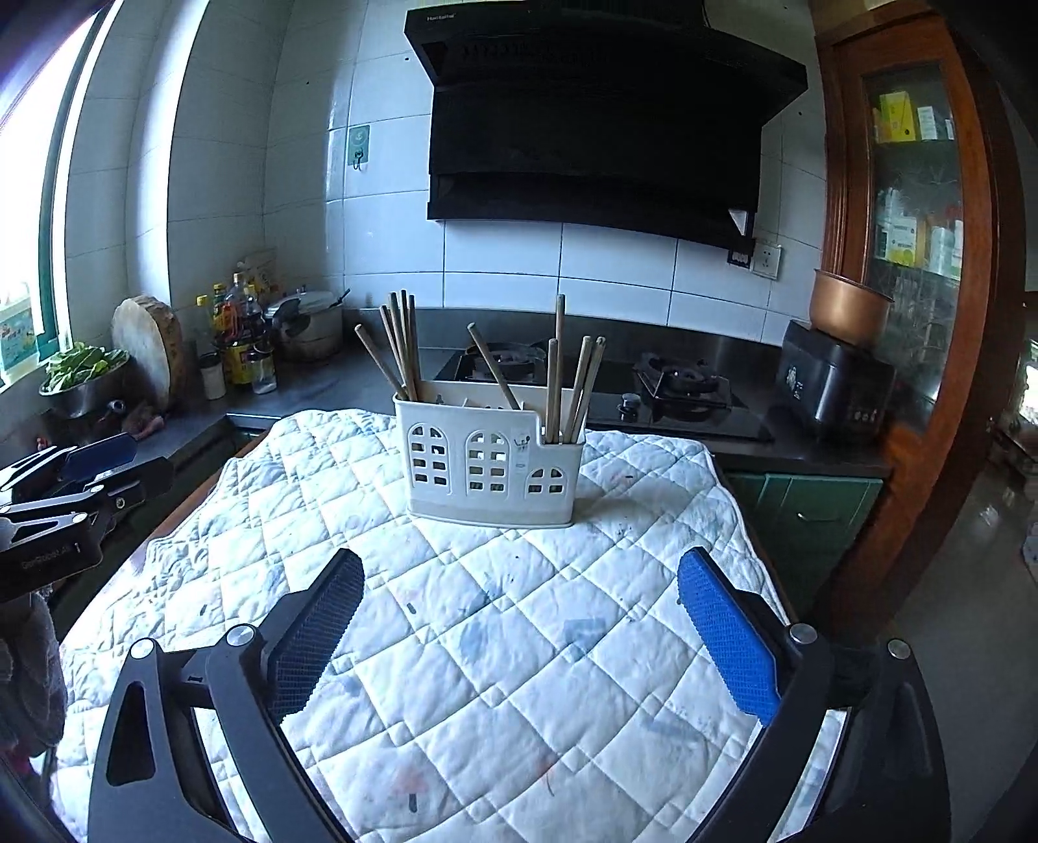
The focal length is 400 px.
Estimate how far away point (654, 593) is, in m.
0.36
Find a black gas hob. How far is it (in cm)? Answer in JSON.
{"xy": [654, 393], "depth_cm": 85.5}
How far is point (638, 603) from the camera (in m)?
0.35
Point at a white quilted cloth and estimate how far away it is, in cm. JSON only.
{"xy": [517, 686], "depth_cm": 26.9}
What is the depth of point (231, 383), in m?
0.83
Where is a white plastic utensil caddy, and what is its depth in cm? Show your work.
Pixel: (477, 460)
Opposite edges: (401, 451), (581, 459)
Apparent span = sqrt((581 - 401)^2 + (459 - 451)^2) = 180 px
Actual span ≈ 18.8 cm
Distance from the camera = focal length * actual span / apparent span = 400 * 18.8 / 180 = 41.8 cm
